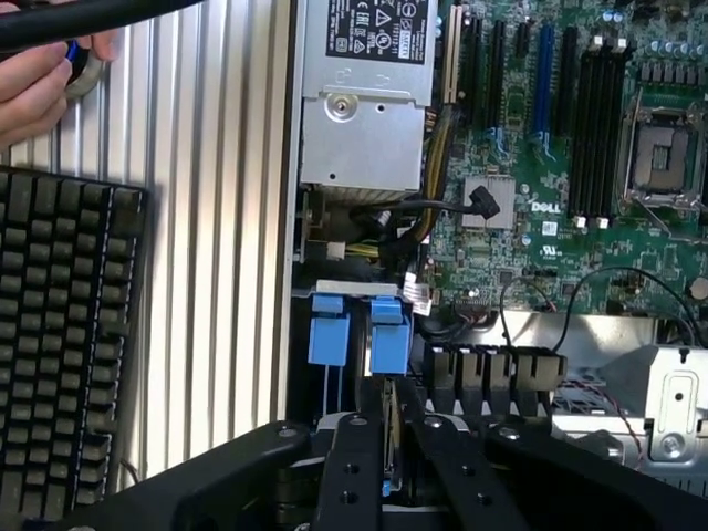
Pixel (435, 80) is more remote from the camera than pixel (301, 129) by 5.5 in.
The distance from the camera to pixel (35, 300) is 13.9 in.
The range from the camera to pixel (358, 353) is 10.1 in.
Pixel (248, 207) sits 15.4 in from the camera.
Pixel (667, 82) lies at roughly 14.8 in from the camera.
